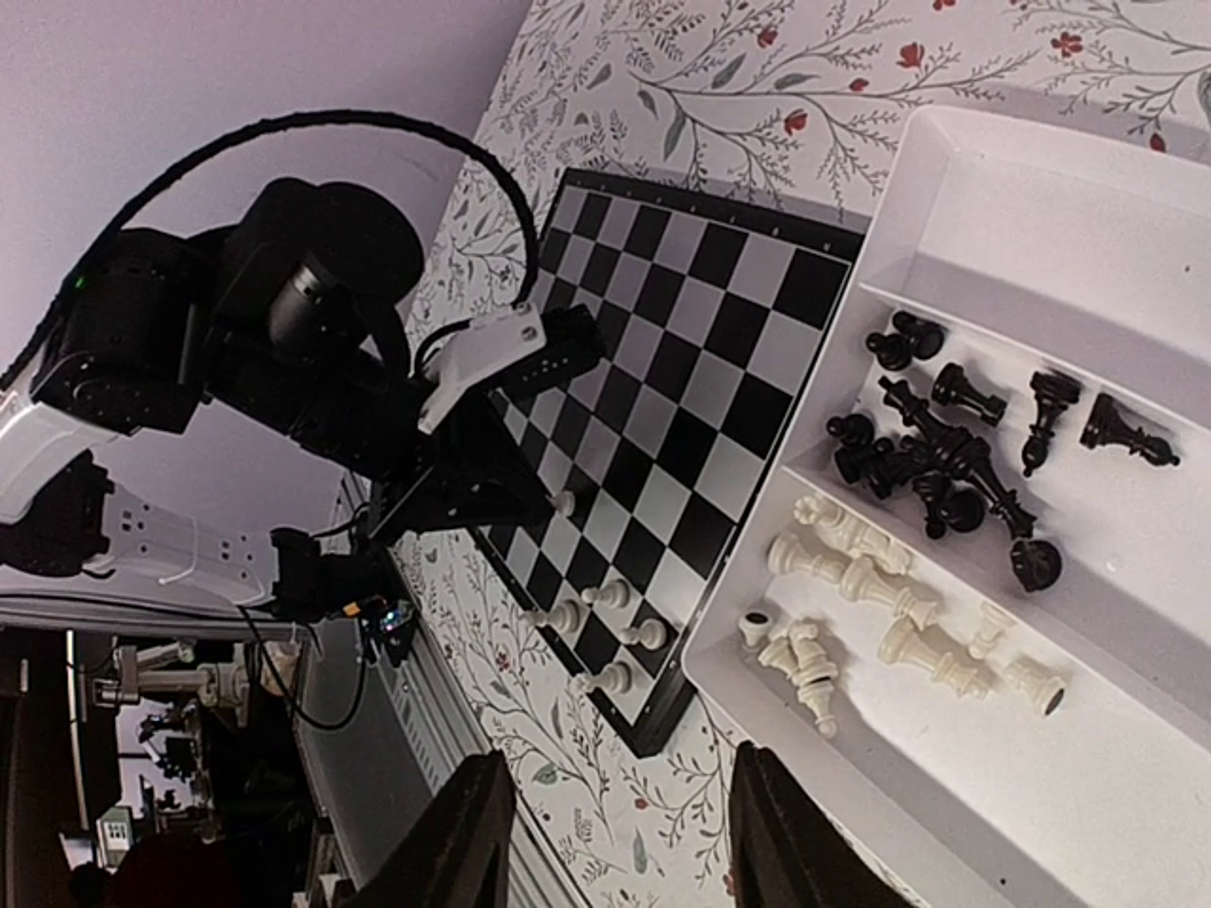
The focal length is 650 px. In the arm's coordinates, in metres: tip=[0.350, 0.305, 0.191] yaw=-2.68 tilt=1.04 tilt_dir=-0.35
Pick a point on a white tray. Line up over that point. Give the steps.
White tray: at (1053, 244)
Where the gripper would land: (978, 656)
Error right in the picture ≈ 0.054 m
Error up in the picture ≈ 0.147 m
Picture right, in the arm's axes = (cos(yaw), sin(yaw)) = (cos(-2.68), sin(-2.68)) = (-0.895, -0.445)
Picture up, in the arm's axes = (-sin(yaw), cos(yaw)) = (0.445, -0.895)
Move = error right × picture right + error up × picture up = 0.054 × (-0.895, -0.445) + 0.147 × (0.445, -0.895) = (0.017, -0.156) m
New position = tip + move = (0.350, 0.305) + (0.017, -0.156) = (0.367, 0.149) m
Distance to move = √(0.017² + (-0.156)²) = 0.157 m
Already lined up (within 0.02 m)? 0.157 ≥ 0.02, so no
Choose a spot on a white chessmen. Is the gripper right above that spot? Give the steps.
White chessmen: at (842, 530)
Where the gripper would land: (978, 656)
Error right in the picture ≈ -0.051 m
Error up in the picture ≈ 0.053 m
Picture right, in the arm's axes = (cos(yaw), sin(yaw)) = (cos(-2.68), sin(-2.68)) = (-0.895, -0.445)
Picture up, in the arm's axes = (-sin(yaw), cos(yaw)) = (0.445, -0.895)
Move = error right × picture right + error up × picture up = -0.051 × (-0.895, -0.445) + 0.053 × (0.445, -0.895) = (0.069, -0.025) m
New position = tip + move = (0.350, 0.305) + (0.069, -0.025) = (0.419, 0.280) m
Distance to move = √(0.069² + (-0.025)²) = 0.073 m
Lined up (within 0.02 m)? 0.073 ≥ 0.02, so no
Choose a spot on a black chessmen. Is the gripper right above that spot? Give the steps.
Black chessmen: at (1104, 430)
Where the gripper would land: (978, 656)
Error right in the picture ≈ 0.057 m
Error up in the picture ≈ 0.072 m
Picture right, in the arm's axes = (cos(yaw), sin(yaw)) = (cos(-2.68), sin(-2.68)) = (-0.895, -0.445)
Picture up, in the arm's axes = (-sin(yaw), cos(yaw)) = (0.445, -0.895)
Move = error right × picture right + error up × picture up = 0.057 × (-0.895, -0.445) + 0.072 × (0.445, -0.895) = (-0.019, -0.090) m
New position = tip + move = (0.350, 0.305) + (-0.019, -0.090) = (0.331, 0.215) m
Distance to move = √((-0.019)² + (-0.090)²) = 0.092 m
Lined up (within 0.02 m)? 0.092 ≥ 0.02, so no
